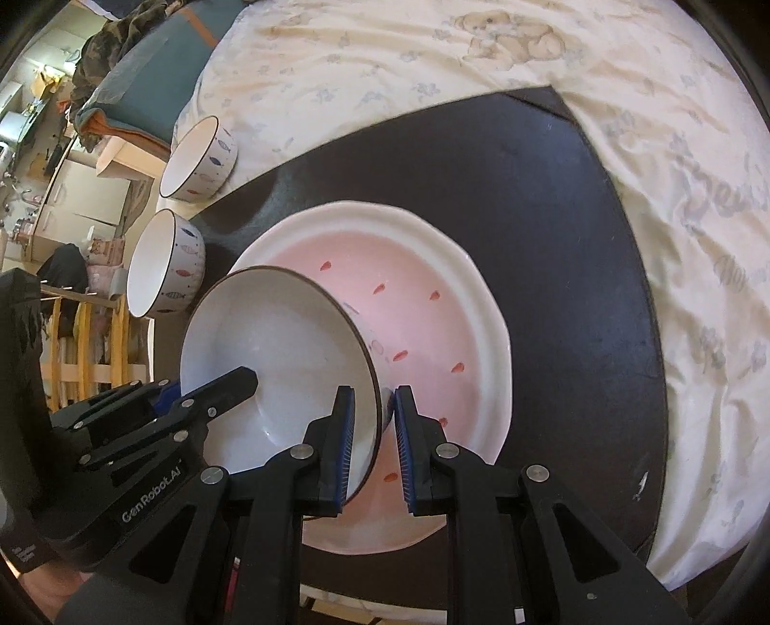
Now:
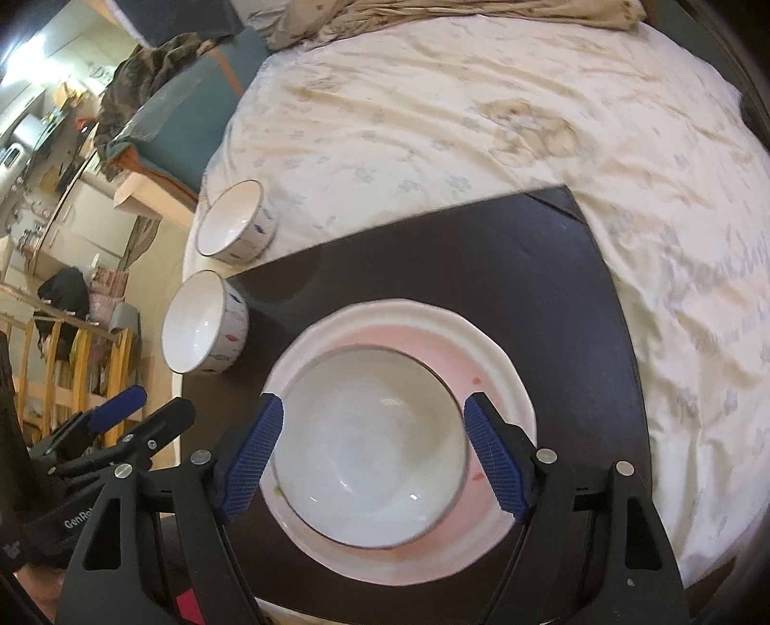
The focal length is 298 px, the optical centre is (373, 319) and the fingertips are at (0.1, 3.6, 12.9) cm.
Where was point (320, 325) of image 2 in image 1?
[261, 241]
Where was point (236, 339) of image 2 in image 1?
[189, 274]
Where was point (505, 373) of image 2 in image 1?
[475, 294]
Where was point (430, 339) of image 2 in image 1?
[386, 247]
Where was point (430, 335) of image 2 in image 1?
[386, 243]
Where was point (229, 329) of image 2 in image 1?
[179, 264]
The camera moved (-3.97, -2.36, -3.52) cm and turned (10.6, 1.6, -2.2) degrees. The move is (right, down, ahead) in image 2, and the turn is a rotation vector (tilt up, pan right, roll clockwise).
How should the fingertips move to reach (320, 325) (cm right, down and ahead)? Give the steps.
In image 1: (261, 241)
Lens distortion: too large to triangulate
Depth by eye ≈ 21.9 cm
Right of the camera = (x - centre x) × depth / focal length = (320 - 373) × 21.9 / 298 = -3.9 cm
Down from the camera = (y - centre y) × depth / focal length = (325 - 319) × 21.9 / 298 = 0.4 cm
Offset = (right, down, depth) - fingertips = (-3.9, 0.4, 21.9) - (0.1, 3.6, 12.9) = (-4.0, -3.2, 9.0) cm
Between the fingers? no
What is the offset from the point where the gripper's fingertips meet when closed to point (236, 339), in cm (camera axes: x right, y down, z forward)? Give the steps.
In image 1: (189, 274)
Lens distortion: too large to triangulate
Depth by eye ≈ 26.6 cm
Right of the camera ≈ -13.3 cm
Down from the camera ≈ 1.9 cm
Offset = (right, down, depth) - fingertips = (-13.3, 1.9, 26.6) - (0.1, 3.6, 12.9) = (-13.4, -1.7, 13.7) cm
Between the fingers? no
